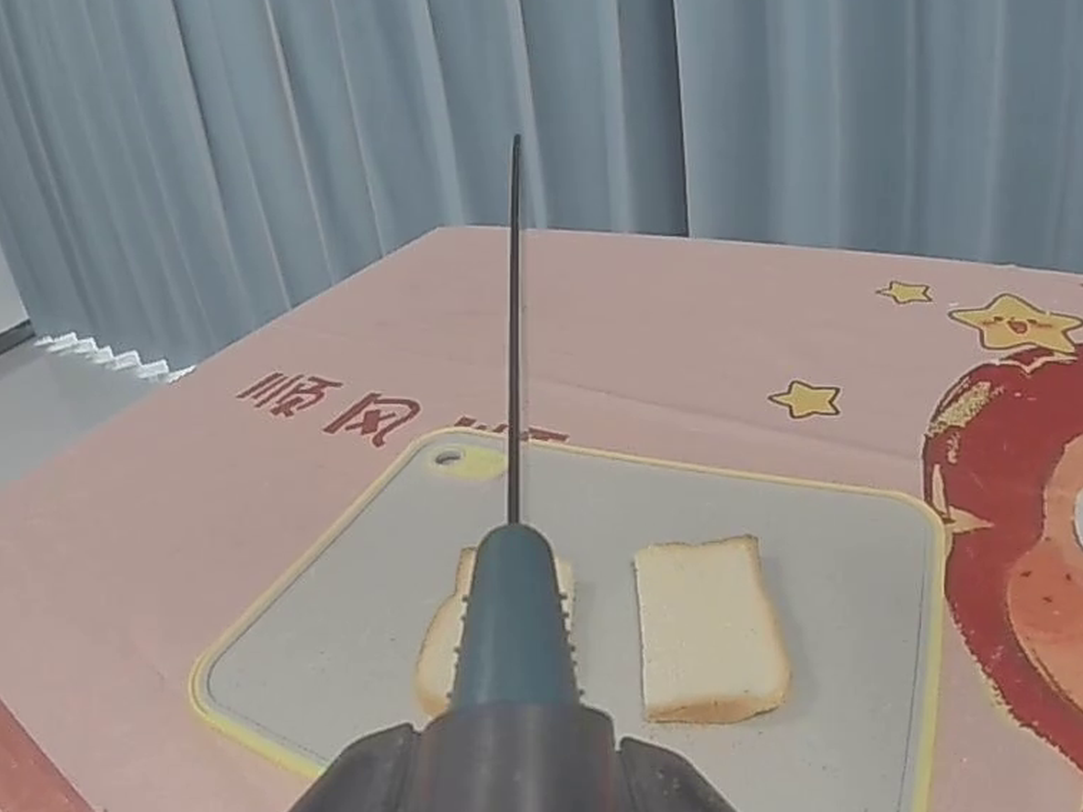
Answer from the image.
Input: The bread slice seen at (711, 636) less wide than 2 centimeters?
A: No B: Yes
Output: A: No
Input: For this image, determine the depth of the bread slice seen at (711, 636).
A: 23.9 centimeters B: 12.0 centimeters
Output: A: 23.9 centimeters
